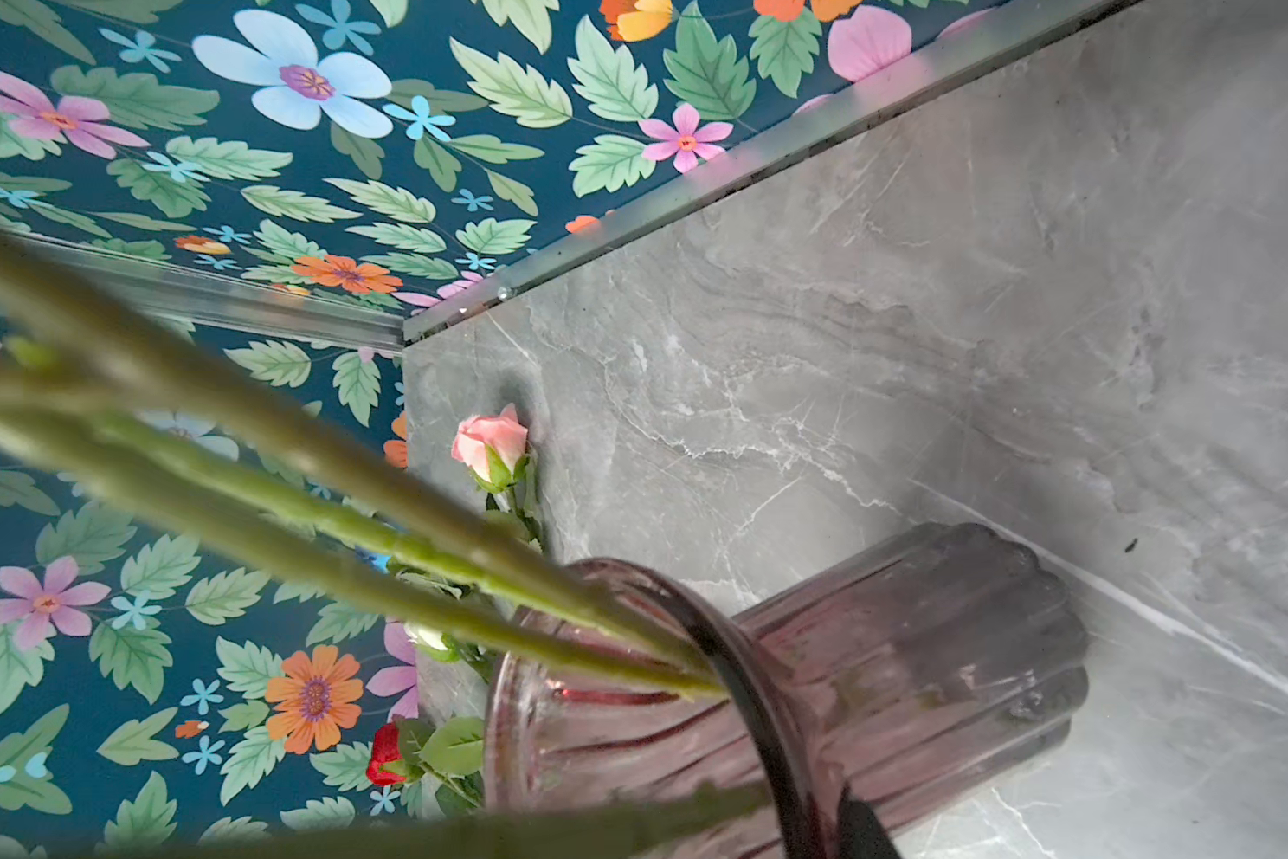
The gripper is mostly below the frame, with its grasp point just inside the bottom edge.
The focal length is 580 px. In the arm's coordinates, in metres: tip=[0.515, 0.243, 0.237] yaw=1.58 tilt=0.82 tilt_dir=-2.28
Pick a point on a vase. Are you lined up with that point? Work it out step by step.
Vase: at (755, 717)
Going straight down, the gripper lands at: (1018, 640)
Gap right in the image ≈ 0.002 m
Gap up in the image ≈ 0.017 m, after correcting for the viewing angle (in raw pixels, the point is below the landing spot)
Image right, in the arm's axes = (cos(yaw), sin(yaw)) = (cos(1.58), sin(1.58)) = (-0.009, 1.000)
Image up, in the arm's axes = (-sin(yaw), cos(yaw)) = (-1.000, -0.009)
Move = gap right · image right + gap up · image up = 0.002 · (-0.009, 1.000) + 0.017 · (-1.000, -0.009) = (-0.017, 0.002) m
New position = tip + move = (0.515, 0.243) + (-0.017, 0.002) = (0.498, 0.245) m
Length of the move = √((-0.017)² + 0.002²) = 0.017 m
Lined up (within 0.02 m)? 0.017 < 0.02, so yes
